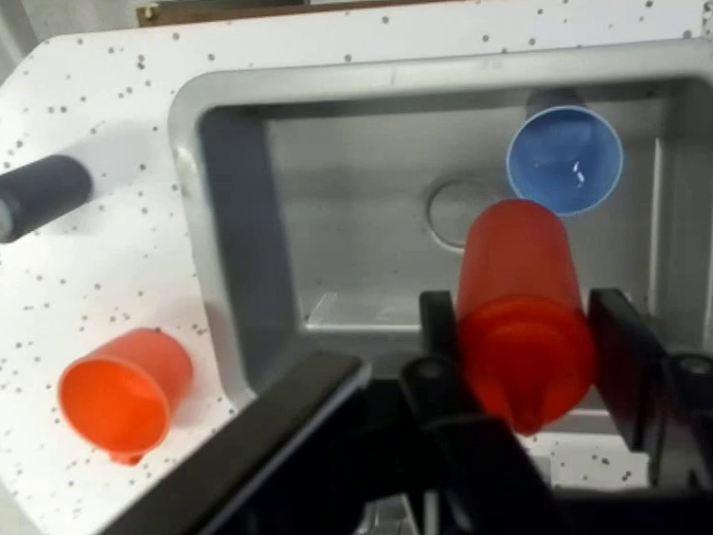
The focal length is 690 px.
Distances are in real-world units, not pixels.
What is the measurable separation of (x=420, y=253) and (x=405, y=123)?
0.07 m

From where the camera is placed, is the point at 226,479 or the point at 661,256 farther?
the point at 661,256

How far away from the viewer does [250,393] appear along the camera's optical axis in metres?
0.37

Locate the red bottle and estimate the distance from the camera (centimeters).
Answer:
(517,248), 17.7 centimeters

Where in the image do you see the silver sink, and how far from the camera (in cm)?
(374, 77), 29.2 cm

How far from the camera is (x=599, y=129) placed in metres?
0.28

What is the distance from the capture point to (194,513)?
0.300ft

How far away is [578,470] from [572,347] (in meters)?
0.21

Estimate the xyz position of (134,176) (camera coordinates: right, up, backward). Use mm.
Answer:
(-106, 44, -343)

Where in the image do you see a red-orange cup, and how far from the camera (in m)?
[124,396], 0.366 m

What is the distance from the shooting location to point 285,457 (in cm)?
10.1

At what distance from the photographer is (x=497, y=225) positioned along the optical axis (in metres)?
0.20

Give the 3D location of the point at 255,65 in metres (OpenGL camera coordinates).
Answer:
(-0.044, 0.088, -0.307)

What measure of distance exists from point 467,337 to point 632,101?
22.1 cm

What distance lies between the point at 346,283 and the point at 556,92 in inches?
6.56

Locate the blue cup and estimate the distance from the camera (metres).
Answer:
[563, 158], 0.308 metres

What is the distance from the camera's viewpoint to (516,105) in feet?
1.14

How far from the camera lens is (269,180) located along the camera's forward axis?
1.277ft

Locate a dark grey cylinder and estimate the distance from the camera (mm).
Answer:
(29, 197), 311 mm

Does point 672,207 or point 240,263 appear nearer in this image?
point 672,207

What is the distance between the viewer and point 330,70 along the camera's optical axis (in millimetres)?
296

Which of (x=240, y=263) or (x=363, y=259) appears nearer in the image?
(x=240, y=263)
